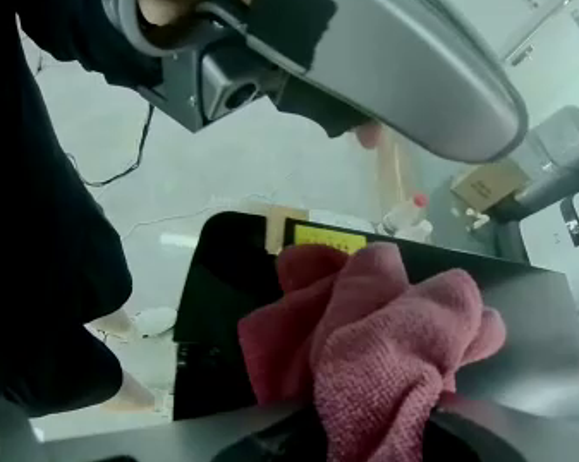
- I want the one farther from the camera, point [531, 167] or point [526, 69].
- Point [526, 69].
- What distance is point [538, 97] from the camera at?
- 2.15 metres.
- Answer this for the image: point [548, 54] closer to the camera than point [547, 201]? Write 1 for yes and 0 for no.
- 0
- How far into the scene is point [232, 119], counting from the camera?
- 1.97 metres.
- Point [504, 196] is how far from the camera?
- 1.54 metres.
